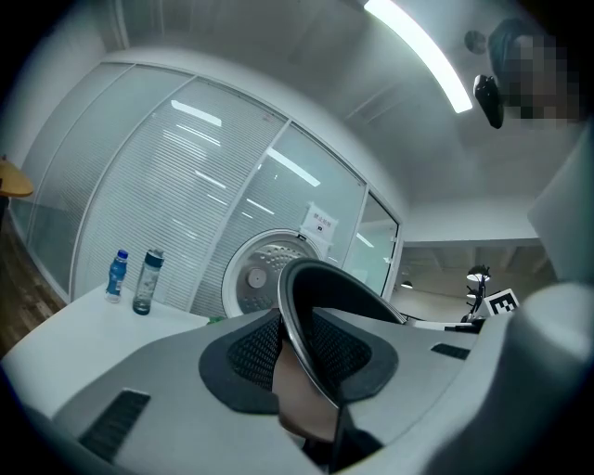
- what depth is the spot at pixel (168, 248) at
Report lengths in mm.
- I'd estimate 710 millimeters.
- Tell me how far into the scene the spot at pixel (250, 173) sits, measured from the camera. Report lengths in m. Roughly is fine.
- 0.95 meters or so.
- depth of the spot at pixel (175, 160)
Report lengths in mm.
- Close to 720 millimeters.
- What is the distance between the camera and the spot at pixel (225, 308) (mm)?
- Looks like 234 millimeters.
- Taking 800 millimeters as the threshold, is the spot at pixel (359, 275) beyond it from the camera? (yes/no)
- Yes.
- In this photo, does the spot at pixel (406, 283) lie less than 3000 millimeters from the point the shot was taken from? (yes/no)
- No.
